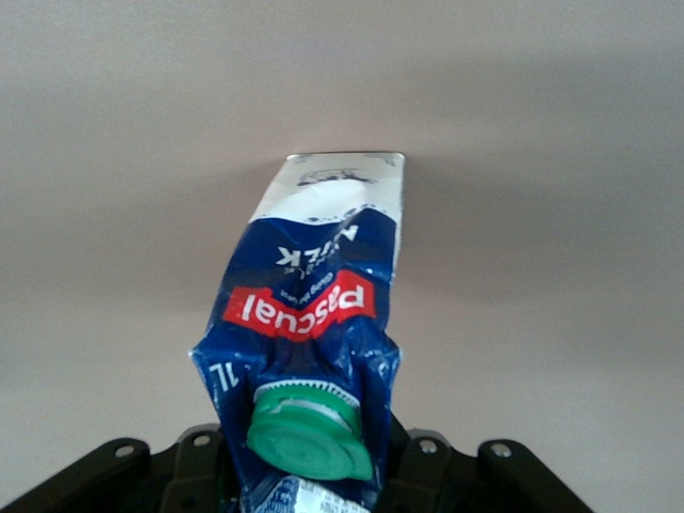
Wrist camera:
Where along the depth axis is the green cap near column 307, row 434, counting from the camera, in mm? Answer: approx. 100 mm
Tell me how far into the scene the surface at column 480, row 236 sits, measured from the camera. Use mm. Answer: approx. 287 mm
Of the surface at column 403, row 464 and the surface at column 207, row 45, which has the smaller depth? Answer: the surface at column 403, row 464
